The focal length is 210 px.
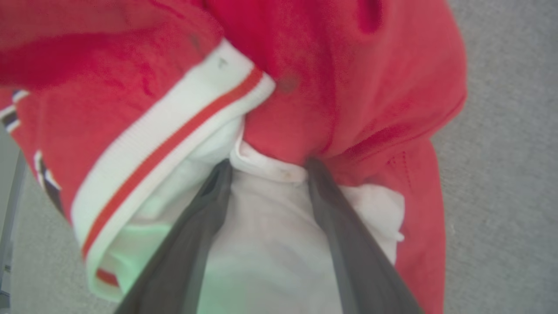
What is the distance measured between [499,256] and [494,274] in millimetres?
10

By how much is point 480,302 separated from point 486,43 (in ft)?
0.40

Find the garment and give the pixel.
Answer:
[371,86]

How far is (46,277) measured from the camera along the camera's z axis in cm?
13.2

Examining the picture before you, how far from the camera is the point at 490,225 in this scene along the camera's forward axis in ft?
0.30

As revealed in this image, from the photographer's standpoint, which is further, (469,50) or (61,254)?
(61,254)

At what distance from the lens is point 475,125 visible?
8.4cm

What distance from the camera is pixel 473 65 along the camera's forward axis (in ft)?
0.27

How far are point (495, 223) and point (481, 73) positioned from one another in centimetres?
6.7

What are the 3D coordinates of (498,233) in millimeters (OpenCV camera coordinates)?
(101, 38, 91)

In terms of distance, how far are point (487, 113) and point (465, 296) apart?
0.09 m

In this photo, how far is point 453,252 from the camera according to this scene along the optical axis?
9.4cm

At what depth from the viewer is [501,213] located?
89mm

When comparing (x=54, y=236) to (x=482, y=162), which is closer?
(x=482, y=162)

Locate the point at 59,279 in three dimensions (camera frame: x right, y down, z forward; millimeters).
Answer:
(-142, 85, 129)

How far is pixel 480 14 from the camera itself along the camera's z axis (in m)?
0.08

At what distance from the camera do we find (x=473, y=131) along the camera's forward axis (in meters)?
0.08
